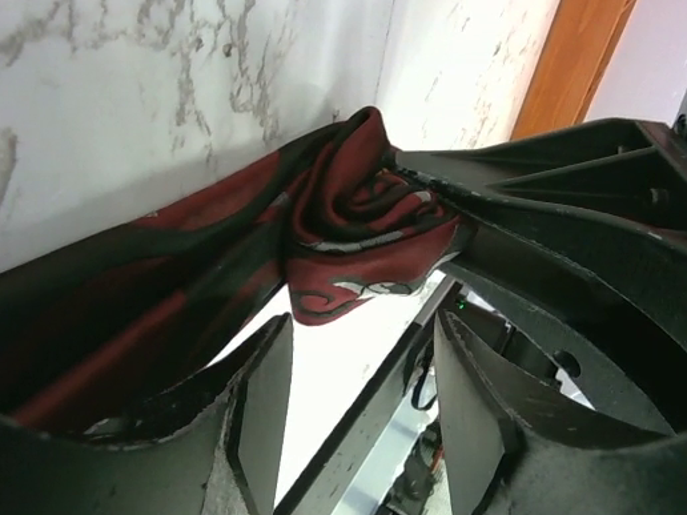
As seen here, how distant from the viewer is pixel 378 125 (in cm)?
15.3

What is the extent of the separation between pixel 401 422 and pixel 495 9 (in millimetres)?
476

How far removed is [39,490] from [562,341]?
5.20 inches

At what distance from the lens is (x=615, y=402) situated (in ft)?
0.43

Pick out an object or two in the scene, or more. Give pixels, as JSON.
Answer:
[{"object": "red tie", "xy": [360, 222]}]

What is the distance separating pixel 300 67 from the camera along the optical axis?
13.3 cm

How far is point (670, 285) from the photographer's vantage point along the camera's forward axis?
10.9 centimetres

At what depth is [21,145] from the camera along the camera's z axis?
0.08 meters

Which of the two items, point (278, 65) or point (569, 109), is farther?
point (569, 109)

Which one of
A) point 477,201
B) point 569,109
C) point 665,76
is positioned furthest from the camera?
point 665,76

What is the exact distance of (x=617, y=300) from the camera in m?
0.14

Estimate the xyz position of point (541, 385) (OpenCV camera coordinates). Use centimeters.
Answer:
(3.5, 2.3, 9.1)

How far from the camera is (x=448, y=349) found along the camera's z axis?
0.12 m

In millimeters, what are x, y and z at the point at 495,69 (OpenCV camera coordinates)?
(96, -118, 322)

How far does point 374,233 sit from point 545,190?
55 millimetres

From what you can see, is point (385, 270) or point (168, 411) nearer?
point (168, 411)

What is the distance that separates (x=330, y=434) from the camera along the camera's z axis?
35.7 cm

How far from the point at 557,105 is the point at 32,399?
47.4cm
